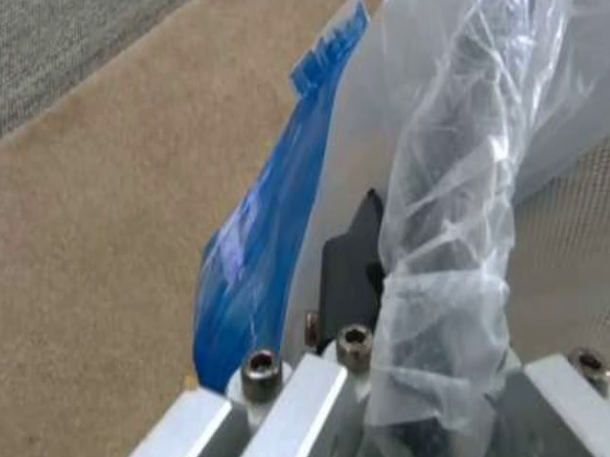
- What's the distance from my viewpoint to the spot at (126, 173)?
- Looks like 0.543 m.
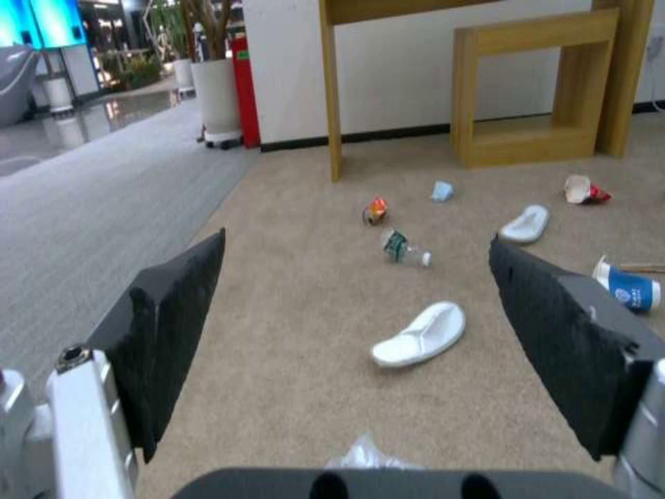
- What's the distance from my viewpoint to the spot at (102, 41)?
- Looks like 6.130 m.
